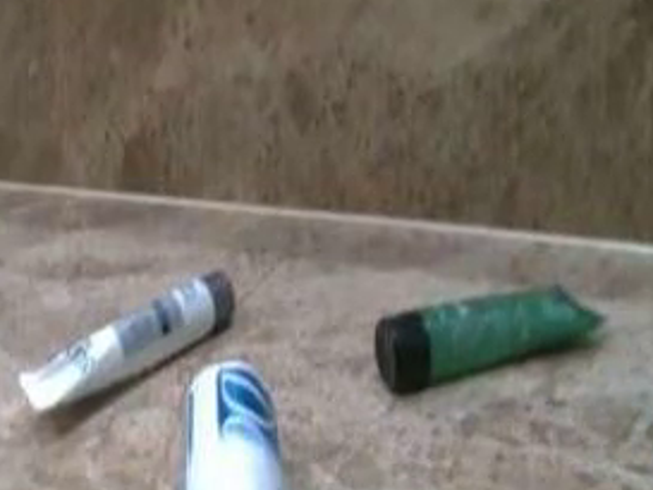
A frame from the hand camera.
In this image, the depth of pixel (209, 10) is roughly 19.4 in.
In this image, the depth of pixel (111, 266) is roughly 18.7 in.
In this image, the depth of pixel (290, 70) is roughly 19.1 in.
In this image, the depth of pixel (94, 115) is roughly 21.5 in.
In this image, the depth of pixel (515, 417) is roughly 13.3 in.
